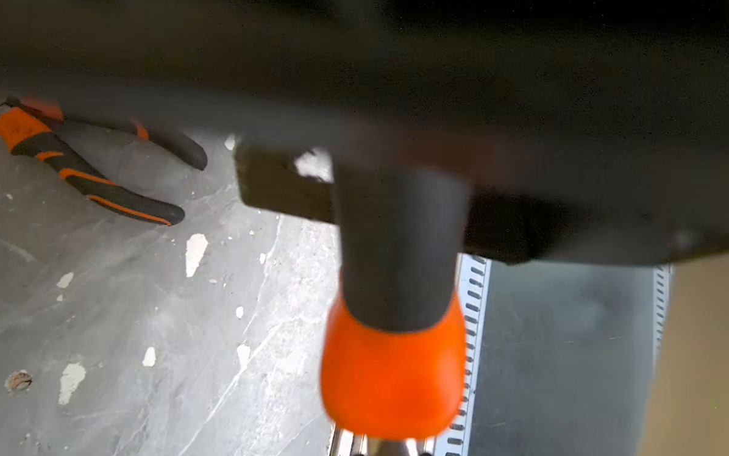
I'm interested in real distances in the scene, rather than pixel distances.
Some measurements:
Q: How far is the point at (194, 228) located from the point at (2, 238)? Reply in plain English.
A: In the real scene, the point at (194, 228) and the point at (2, 238) are separated by 9.3 centimetres, point to point.
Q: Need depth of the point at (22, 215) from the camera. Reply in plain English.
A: The depth at the point at (22, 215) is 22.7 centimetres.
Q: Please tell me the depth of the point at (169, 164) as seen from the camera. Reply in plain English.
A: Seen from the camera, the point at (169, 164) lies at a depth of 26.8 centimetres.
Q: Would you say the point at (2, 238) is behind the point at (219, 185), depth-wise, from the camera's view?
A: no
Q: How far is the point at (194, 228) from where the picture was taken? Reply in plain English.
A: The depth at the point at (194, 228) is 26.9 centimetres.
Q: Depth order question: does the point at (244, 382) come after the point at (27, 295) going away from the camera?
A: yes
